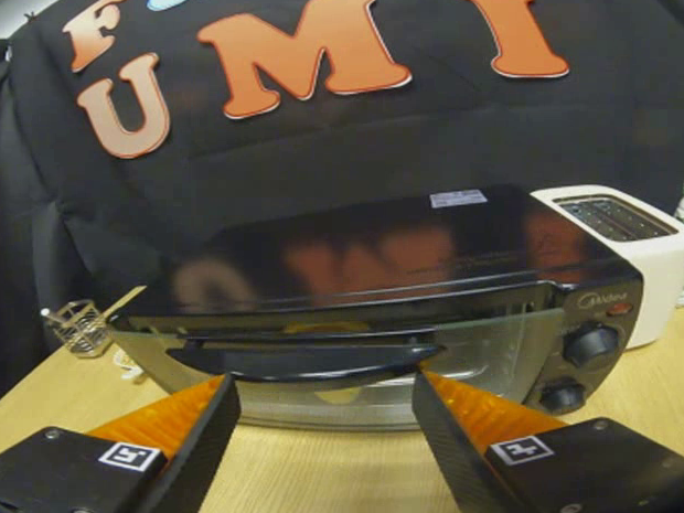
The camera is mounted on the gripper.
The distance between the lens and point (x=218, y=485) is 9.7 inches.
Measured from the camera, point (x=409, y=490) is 8.5 inches away.
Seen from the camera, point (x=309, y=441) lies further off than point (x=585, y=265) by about 4.4 inches.
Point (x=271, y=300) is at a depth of 8.5 inches.
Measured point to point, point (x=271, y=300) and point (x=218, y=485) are 8.6 inches apart.
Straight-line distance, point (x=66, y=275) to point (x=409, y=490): 46.4 inches.
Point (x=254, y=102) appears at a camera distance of 27.4 inches.
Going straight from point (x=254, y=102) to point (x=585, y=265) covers 28.6 inches.
